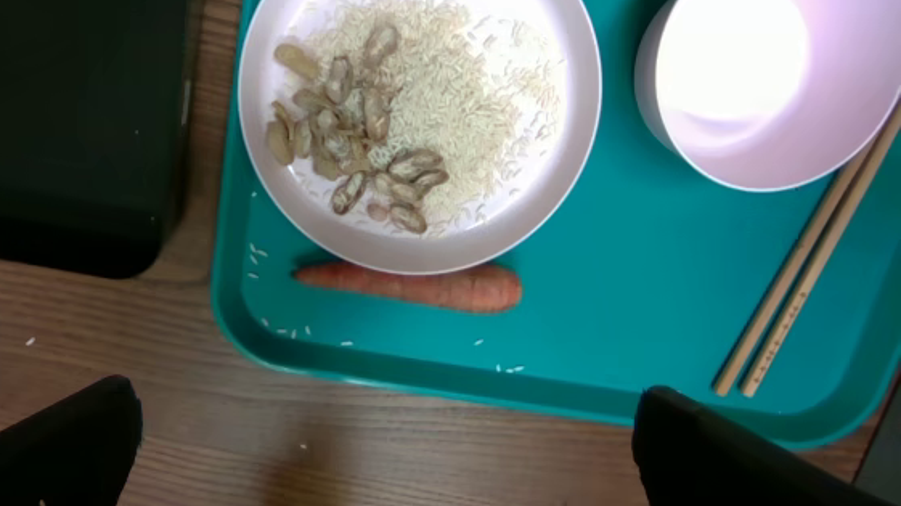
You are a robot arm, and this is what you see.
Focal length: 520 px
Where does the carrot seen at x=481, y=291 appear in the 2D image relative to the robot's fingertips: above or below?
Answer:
Above
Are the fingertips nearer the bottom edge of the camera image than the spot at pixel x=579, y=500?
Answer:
No
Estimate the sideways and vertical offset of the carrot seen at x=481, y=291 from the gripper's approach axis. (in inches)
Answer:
Right by 2.0 inches / down by 3.5 inches
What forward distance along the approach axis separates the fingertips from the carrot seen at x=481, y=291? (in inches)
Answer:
6.7 inches
